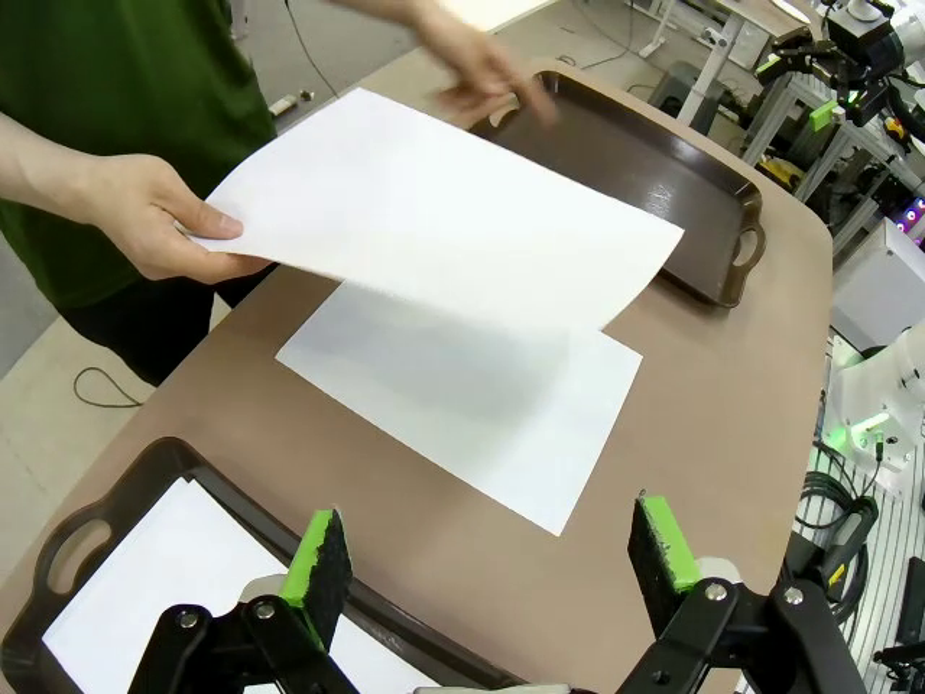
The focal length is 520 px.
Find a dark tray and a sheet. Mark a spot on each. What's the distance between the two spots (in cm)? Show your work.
Dark tray: at (604, 145), depth ≈ 68.4 cm
Sheet: at (512, 411), depth ≈ 46.8 cm
Offset in the image plane ≈ 38.2 cm
Depth offset = 68.4 - 46.8 = 21.6 cm
Distance = sqrt(offset in the image plane^2 + depth offset^2) = sqrt(38.2^2 + 21.6^2) = 43.9 cm
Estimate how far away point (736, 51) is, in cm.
281.8
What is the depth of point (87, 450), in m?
1.199
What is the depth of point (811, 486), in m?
0.638
